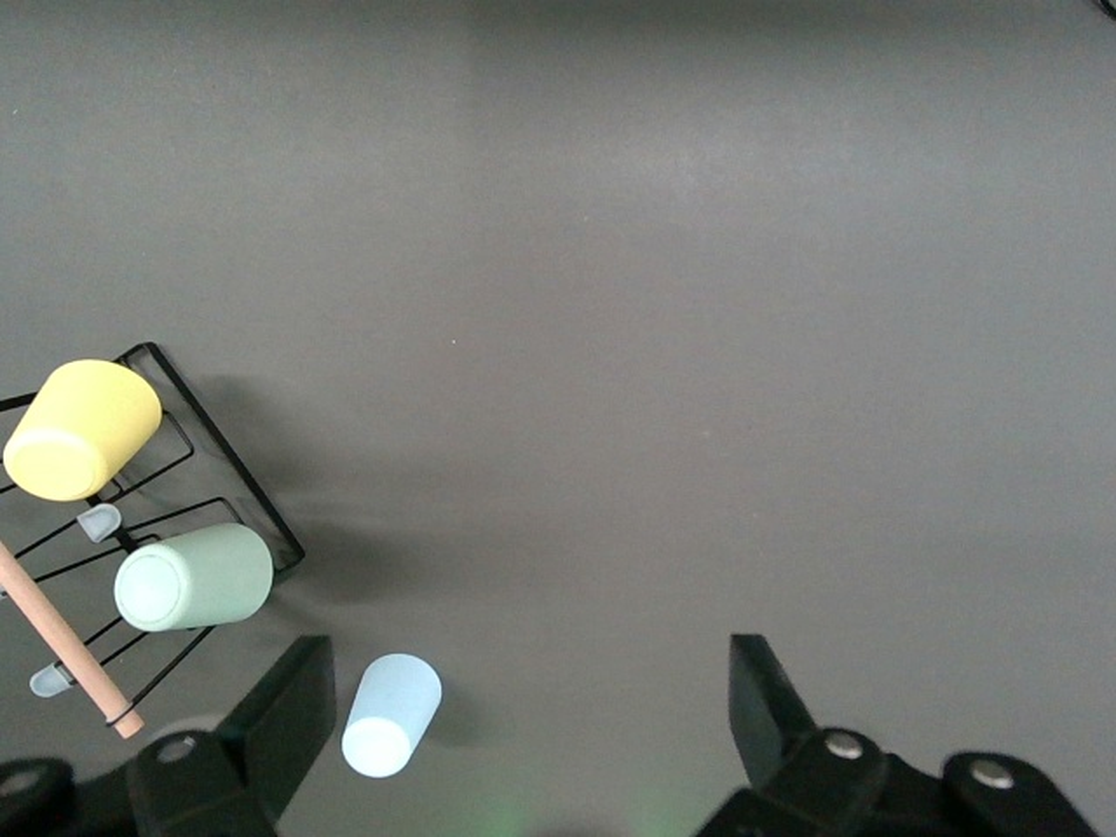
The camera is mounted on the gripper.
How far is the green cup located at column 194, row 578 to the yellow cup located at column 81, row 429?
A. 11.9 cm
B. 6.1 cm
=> A.
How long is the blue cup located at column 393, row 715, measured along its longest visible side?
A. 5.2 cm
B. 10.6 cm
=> B.
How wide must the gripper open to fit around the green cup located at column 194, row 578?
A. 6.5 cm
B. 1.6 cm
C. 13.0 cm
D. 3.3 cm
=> A.
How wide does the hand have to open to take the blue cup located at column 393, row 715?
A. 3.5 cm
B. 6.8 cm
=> B.
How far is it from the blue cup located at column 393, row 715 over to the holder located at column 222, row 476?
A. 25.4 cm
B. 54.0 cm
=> A.
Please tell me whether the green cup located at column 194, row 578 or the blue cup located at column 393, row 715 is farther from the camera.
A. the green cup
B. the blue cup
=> B.
